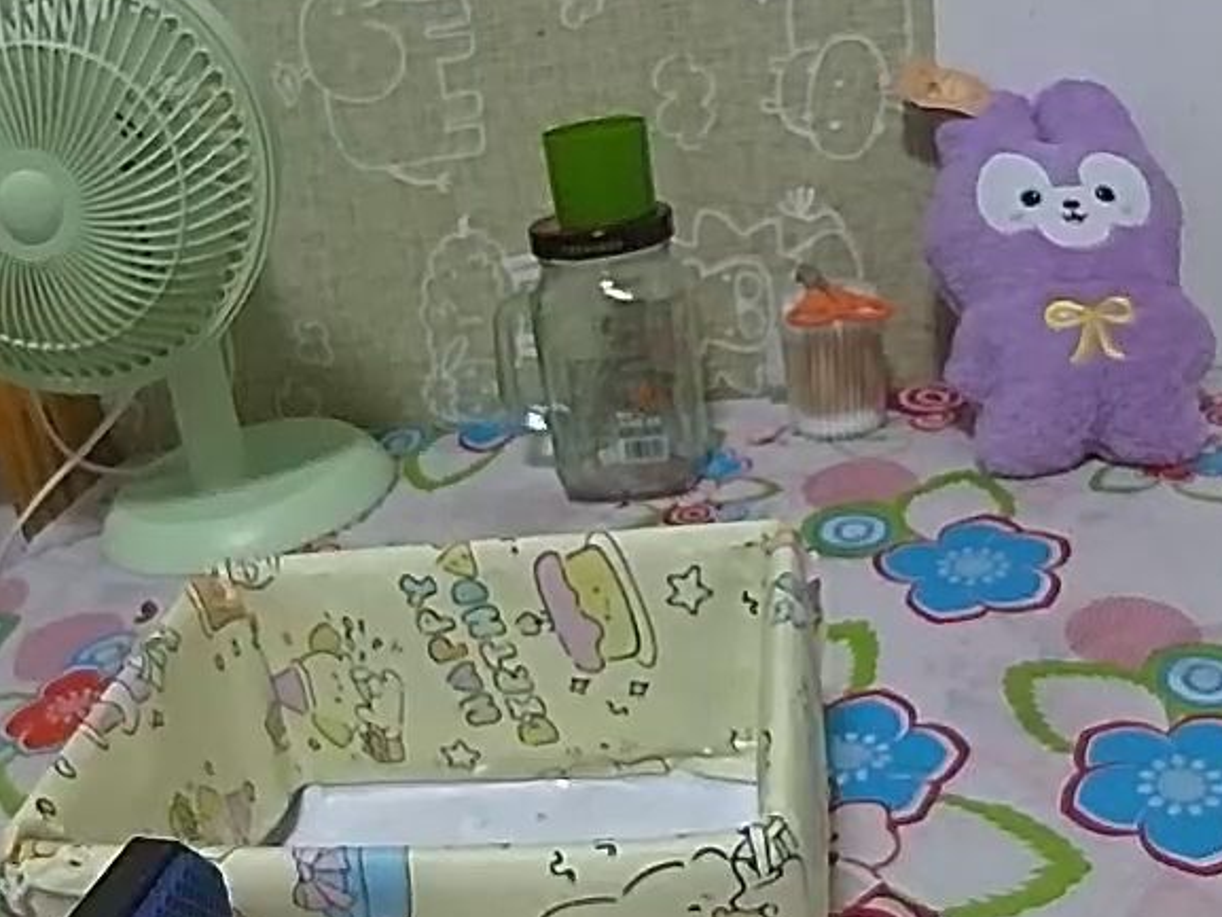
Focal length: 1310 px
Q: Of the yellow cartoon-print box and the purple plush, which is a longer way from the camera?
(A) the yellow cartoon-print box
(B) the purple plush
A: (B) the purple plush
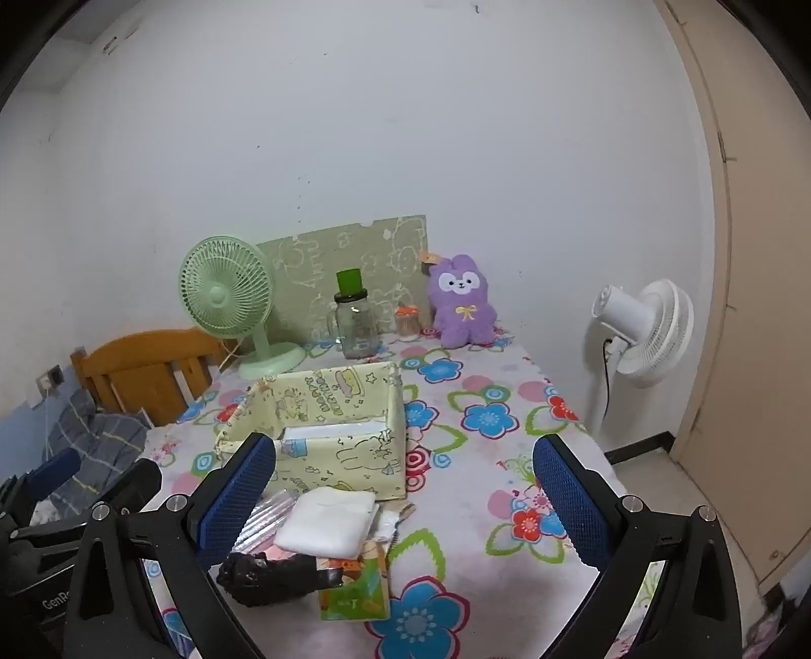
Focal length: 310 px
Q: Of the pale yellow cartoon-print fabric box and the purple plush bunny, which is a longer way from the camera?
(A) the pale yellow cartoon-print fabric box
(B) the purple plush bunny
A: (B) the purple plush bunny
